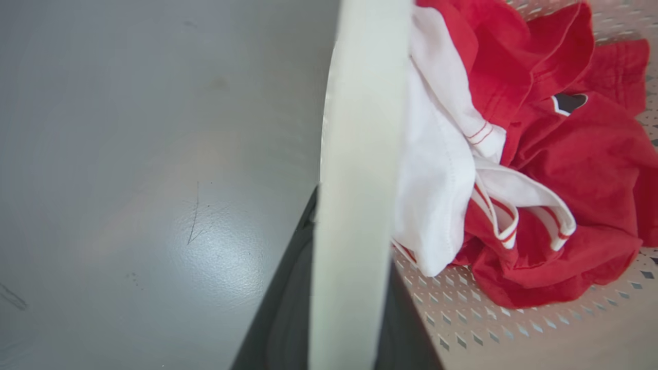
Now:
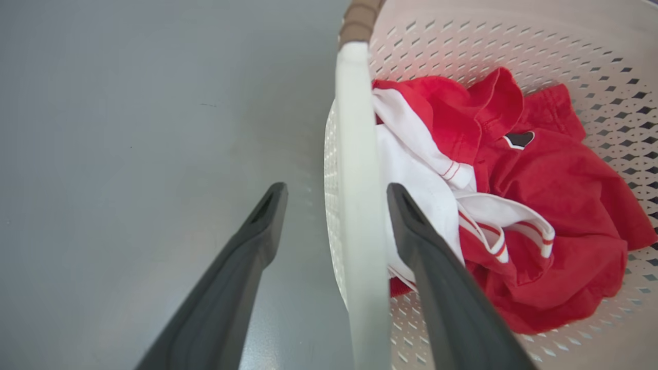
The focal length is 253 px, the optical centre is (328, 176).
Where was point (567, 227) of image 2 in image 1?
[584, 213]
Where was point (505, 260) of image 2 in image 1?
[510, 246]
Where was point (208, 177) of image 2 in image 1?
[187, 94]
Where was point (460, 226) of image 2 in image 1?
[471, 199]
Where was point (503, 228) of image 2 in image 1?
[518, 209]
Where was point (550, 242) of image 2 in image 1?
[566, 237]
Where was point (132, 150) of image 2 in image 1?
[95, 52]
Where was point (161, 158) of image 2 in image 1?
[129, 64]
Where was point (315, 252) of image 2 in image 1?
[304, 192]
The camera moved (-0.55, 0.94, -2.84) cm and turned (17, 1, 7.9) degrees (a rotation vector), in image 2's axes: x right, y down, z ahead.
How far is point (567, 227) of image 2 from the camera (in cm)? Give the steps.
Same point in image 1: (584, 213)
Lens distortion: too large to triangulate
Estimated depth ≈ 18.4 cm
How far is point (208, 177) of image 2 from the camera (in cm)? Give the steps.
Same point in image 1: (187, 94)
Lens distortion: small
Corrected for the turn = (187, 94) rotated by (-17, -1, -7.9) degrees = (182, 191)
Parallax in x = 182 - 208 = -26 px
Pixels from centre = 182 - 328 = -146 px
Depth = (focal length · move right - pixels from centre · move ahead) / parallax = (253 · (-0.55) - (-146) · (-2.84)) / (-26) = (-139.15 - 414.64) / (-26) = -553.79 / (-26) = 21.3 cm
